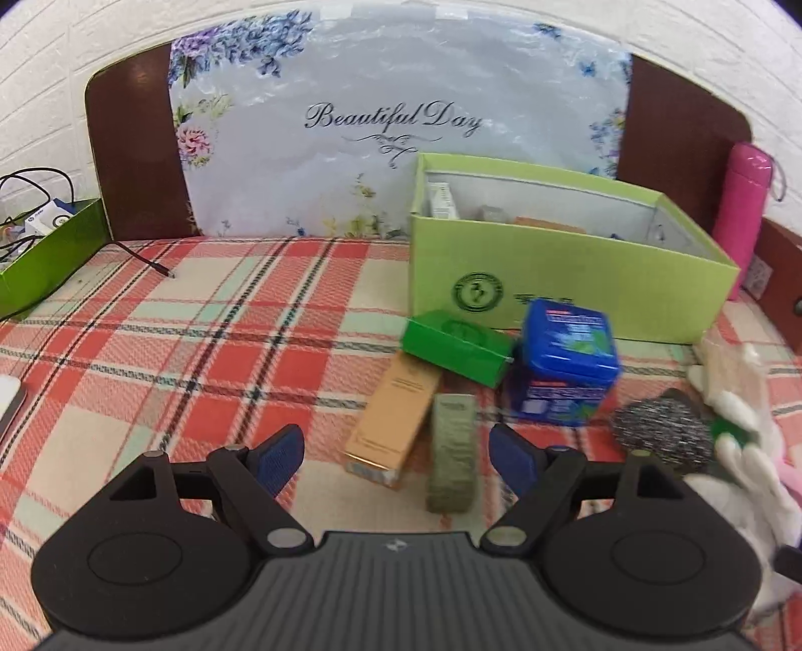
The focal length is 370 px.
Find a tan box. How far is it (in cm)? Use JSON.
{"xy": [395, 415], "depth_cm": 19.3}
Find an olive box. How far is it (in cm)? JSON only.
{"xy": [452, 450], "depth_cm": 17.7}
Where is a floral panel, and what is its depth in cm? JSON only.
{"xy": [391, 125], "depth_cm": 32.3}
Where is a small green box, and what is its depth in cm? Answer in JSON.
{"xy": [459, 345], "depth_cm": 20.6}
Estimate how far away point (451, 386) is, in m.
0.233
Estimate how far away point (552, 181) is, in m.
0.332
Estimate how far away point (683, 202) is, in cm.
32.6
